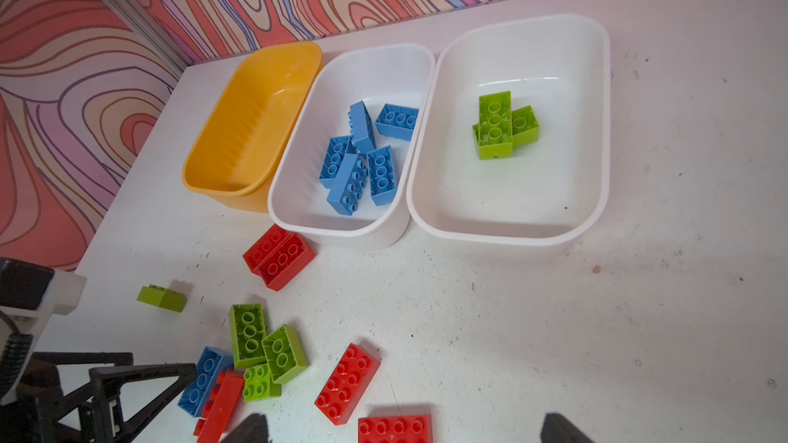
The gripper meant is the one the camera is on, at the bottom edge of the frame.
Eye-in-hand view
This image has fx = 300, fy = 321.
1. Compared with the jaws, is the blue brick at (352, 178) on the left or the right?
Left!
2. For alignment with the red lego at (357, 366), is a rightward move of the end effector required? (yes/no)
no
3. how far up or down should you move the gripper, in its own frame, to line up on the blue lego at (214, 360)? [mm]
Go 161 mm down.
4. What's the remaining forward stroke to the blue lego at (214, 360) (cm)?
About 19.6 cm along the axis.
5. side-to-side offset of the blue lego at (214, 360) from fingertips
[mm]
Roughly 212 mm to the left.
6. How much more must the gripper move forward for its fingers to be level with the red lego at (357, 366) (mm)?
Roughly 147 mm ahead of the tips.
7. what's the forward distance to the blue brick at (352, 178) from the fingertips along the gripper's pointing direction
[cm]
29.7 cm or so.
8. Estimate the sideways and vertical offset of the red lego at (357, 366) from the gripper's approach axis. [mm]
Shift 39 mm to the left and 122 mm down.
